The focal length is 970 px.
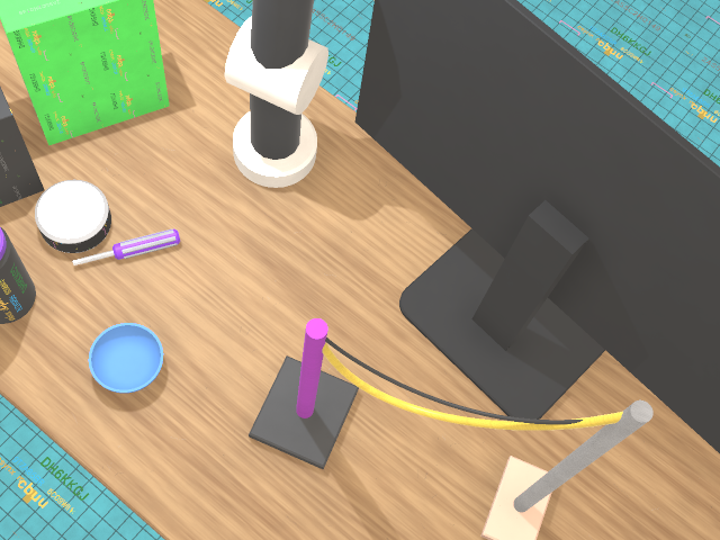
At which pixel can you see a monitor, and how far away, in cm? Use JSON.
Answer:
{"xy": [583, 191], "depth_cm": 86.9}

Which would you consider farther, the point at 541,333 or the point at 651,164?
the point at 541,333

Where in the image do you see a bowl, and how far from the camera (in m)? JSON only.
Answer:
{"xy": [126, 358], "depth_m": 1.103}

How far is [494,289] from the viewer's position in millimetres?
1062

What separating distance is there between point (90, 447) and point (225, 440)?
0.482 feet

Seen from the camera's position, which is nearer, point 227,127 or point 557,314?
point 557,314

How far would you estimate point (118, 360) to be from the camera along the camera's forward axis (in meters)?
1.10

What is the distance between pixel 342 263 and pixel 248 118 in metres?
0.22

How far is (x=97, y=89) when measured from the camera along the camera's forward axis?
3.786ft

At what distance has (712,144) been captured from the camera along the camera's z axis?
7.711ft

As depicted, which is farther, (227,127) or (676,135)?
(227,127)

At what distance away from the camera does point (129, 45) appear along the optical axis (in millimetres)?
1110

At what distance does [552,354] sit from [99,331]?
0.53 meters

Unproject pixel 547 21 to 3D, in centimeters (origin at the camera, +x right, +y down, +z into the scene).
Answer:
(47.6, -63.1, 245.8)

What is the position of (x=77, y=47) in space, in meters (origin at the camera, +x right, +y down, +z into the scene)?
(-0.314, -0.247, 1.074)

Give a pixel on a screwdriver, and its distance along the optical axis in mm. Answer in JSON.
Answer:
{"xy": [137, 246], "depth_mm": 1144}

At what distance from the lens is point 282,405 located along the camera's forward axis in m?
1.09

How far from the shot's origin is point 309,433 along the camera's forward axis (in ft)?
3.53

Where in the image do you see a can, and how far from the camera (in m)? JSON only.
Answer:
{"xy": [73, 216], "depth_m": 1.135}

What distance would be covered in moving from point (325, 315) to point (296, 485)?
20.4 centimetres

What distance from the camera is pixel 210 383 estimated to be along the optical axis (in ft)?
3.62
